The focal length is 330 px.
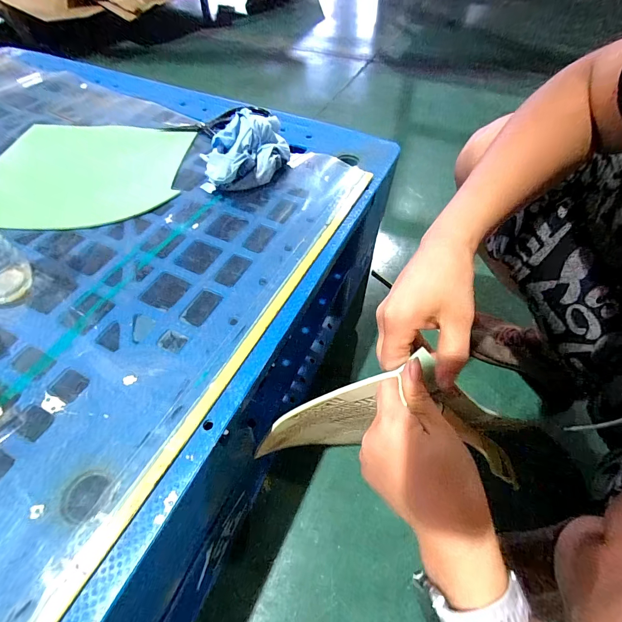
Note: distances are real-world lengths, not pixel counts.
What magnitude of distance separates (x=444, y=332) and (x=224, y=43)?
191.0 centimetres

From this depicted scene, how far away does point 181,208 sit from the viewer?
440mm

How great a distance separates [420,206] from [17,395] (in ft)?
2.985

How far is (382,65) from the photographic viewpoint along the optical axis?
135.6 centimetres

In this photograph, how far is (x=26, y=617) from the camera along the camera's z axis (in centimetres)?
20.9

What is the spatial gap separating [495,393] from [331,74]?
1.355 m

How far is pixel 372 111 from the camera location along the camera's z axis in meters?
1.245

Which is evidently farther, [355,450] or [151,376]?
[355,450]

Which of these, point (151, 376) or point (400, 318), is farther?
point (151, 376)

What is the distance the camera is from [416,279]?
0.832 ft

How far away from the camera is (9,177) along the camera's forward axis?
490mm

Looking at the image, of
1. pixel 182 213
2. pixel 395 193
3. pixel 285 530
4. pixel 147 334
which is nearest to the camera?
pixel 147 334

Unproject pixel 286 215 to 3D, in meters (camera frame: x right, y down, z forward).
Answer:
(-0.032, -0.126, 0.432)

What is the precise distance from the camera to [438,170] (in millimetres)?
1020

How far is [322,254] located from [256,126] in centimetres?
19.5

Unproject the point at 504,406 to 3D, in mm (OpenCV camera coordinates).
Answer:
(342, 169, 582)

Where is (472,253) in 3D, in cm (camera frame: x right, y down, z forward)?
(12.3, -4.4, 25.2)

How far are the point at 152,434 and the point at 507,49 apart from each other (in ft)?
7.263

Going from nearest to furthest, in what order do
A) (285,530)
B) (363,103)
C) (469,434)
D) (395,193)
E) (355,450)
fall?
(469,434) < (285,530) < (355,450) < (395,193) < (363,103)

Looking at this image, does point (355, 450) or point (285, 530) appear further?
point (355, 450)

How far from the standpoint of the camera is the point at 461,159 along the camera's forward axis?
41.5cm

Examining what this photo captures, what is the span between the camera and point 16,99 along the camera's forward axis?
607mm

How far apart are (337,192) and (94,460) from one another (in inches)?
15.58
